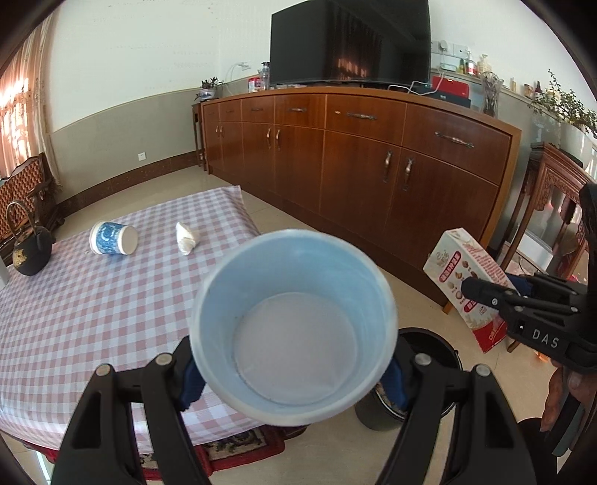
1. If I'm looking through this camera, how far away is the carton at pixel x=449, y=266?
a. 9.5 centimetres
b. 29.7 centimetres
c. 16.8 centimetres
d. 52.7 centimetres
c. 16.8 centimetres
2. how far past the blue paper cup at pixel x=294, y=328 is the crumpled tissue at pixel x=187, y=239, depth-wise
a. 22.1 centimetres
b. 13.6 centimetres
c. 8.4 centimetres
a. 22.1 centimetres
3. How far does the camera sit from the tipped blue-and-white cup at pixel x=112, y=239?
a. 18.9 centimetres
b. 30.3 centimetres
b. 30.3 centimetres
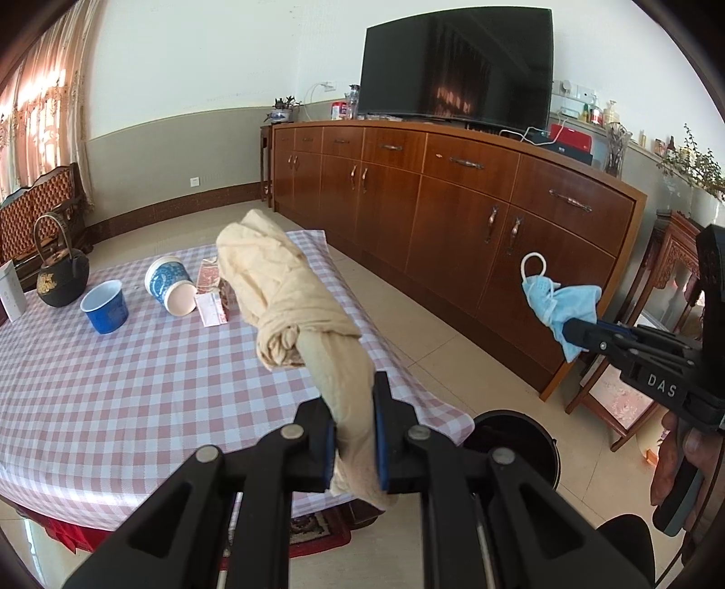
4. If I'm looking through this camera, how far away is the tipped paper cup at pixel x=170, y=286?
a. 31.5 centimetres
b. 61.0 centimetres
a. 31.5 centimetres
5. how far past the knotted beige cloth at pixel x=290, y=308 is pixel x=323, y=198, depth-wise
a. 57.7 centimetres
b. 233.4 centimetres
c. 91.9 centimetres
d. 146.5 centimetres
d. 146.5 centimetres
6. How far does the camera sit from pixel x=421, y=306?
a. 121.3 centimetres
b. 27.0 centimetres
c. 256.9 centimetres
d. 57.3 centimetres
a. 121.3 centimetres
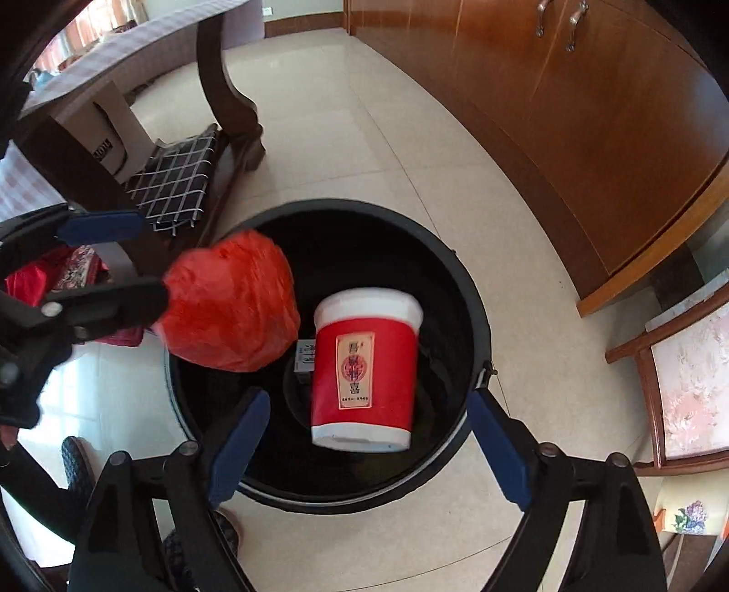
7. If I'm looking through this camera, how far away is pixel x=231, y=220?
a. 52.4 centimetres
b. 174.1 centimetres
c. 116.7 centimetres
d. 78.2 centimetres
a. 52.4 centimetres
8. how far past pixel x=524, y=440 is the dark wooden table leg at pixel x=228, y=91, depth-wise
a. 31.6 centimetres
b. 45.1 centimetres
a. 31.6 centimetres
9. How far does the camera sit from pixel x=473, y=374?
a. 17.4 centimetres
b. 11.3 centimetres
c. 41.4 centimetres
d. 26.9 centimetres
a. 17.4 centimetres
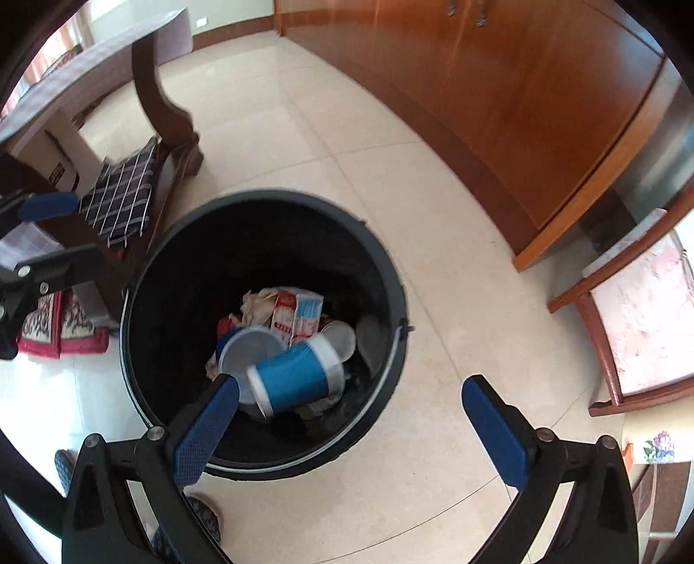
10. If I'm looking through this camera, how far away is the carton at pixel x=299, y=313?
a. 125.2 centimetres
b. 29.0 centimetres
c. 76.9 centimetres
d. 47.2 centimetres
b. 29.0 centimetres
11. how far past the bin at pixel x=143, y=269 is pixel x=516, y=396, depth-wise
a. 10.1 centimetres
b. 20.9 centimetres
b. 20.9 centimetres
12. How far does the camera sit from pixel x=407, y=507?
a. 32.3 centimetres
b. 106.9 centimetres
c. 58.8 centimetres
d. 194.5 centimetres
a. 32.3 centimetres
